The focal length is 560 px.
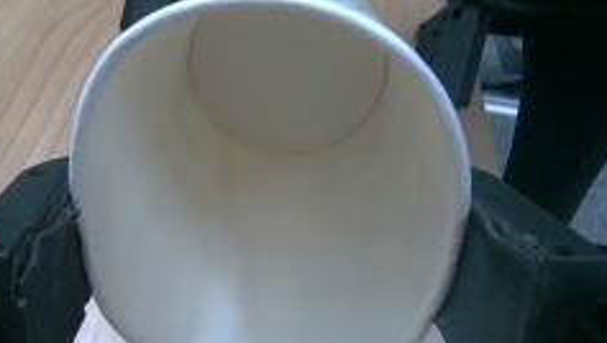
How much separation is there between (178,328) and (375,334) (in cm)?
3.5

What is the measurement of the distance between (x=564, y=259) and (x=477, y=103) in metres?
0.246

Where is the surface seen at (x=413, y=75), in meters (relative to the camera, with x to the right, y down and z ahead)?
(0.015, -0.013, 0.082)

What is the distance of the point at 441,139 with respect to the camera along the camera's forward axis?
0.293ft

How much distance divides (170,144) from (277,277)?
3.7 centimetres

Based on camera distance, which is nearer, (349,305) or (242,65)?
(349,305)

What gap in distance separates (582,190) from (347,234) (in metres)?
0.404

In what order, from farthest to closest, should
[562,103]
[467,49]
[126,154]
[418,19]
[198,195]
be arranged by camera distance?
[562,103]
[418,19]
[467,49]
[198,195]
[126,154]

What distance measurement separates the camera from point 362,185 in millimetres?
124

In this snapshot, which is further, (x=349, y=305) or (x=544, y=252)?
(x=349, y=305)

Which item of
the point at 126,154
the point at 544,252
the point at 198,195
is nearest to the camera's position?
the point at 544,252

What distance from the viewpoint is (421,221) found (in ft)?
0.327

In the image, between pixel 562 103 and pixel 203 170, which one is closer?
pixel 203 170

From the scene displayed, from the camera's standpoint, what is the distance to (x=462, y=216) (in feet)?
0.295

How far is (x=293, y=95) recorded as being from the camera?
5.46 inches

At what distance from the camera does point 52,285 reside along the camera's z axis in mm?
78

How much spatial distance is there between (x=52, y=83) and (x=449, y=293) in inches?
9.19

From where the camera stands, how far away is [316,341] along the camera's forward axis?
0.100 metres

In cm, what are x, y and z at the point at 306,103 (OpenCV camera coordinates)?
(0.0, -1.7, 14.0)

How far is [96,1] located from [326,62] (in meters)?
0.239

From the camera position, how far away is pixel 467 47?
0.154 meters

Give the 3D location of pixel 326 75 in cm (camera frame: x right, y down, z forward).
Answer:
(0.5, -2.2, 13.5)

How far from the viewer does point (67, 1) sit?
31.6cm
